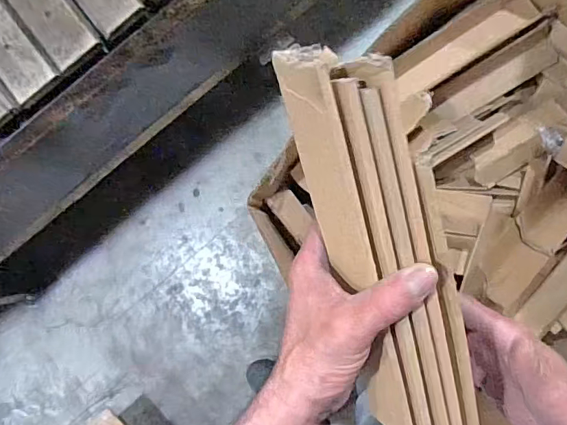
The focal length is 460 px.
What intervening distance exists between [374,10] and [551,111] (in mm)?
646

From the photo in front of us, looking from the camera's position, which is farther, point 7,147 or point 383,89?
point 7,147

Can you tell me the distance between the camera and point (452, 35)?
78.4 cm

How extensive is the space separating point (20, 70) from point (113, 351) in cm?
90.4

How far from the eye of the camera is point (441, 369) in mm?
272

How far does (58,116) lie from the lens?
3.158 ft

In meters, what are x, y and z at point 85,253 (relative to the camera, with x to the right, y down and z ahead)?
(-0.598, 0.128, 1.502)

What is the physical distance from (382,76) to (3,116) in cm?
87.7

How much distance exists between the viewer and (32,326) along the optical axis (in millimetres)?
1534

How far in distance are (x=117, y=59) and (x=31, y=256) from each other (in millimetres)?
836

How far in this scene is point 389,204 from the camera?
0.788ft

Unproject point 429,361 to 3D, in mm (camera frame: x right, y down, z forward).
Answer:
(90, 91, 271)

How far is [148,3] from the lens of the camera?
0.875 meters

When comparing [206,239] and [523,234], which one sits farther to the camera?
[206,239]

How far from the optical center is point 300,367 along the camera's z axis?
0.866ft

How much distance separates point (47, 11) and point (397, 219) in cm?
88.4

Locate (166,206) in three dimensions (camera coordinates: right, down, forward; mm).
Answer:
(-345, -15, 1459)

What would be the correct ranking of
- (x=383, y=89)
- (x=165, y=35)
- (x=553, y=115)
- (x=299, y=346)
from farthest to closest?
(x=165, y=35), (x=553, y=115), (x=299, y=346), (x=383, y=89)

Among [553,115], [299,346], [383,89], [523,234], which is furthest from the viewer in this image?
[553,115]

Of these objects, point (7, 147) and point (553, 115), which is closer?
point (553, 115)

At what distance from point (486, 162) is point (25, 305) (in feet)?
4.682

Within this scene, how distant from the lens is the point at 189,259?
4.751 feet

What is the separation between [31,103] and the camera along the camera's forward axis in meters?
0.908
